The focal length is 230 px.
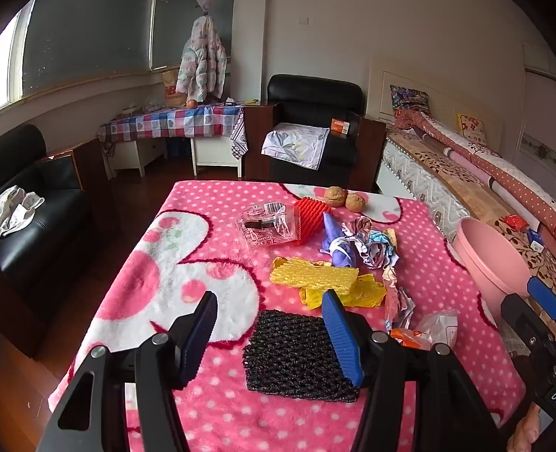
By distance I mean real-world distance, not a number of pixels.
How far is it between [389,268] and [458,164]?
1051 millimetres

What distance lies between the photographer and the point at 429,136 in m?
1.162

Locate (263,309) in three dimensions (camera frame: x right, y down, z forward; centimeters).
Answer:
(-1.5, 8.5, 21.7)

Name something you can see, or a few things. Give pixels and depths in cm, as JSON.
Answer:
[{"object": "bench", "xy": [207, 421], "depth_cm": 11.7}, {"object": "crumpled yellow wrapper", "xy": [368, 295], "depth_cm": 21.9}]

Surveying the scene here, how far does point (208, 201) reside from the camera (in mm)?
376

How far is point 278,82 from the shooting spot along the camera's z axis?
1.628 meters

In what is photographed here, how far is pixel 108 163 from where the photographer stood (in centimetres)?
154.5

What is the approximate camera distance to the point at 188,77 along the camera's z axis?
1315mm

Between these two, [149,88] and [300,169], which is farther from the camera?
[149,88]

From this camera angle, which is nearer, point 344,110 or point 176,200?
point 176,200

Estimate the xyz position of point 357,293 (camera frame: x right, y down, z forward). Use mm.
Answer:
(83, 69, 217)

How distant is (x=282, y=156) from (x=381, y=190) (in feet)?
2.293

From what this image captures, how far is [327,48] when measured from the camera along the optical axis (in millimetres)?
1508

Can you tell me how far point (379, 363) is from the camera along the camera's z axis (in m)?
0.061

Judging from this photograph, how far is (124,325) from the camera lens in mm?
173

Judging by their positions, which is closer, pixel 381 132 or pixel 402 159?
pixel 402 159

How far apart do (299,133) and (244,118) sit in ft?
1.204

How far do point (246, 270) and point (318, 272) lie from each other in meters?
0.090
